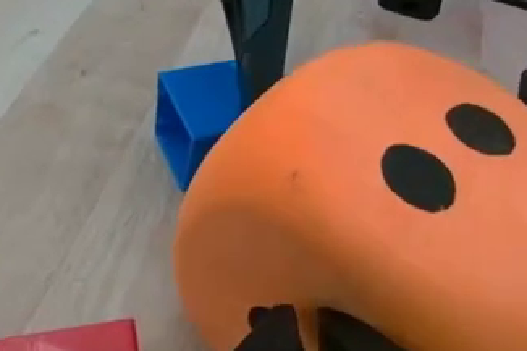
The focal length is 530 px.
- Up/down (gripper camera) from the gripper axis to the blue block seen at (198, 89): Up.
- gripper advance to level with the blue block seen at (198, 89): 3 inches.
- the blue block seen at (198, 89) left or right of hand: Left.
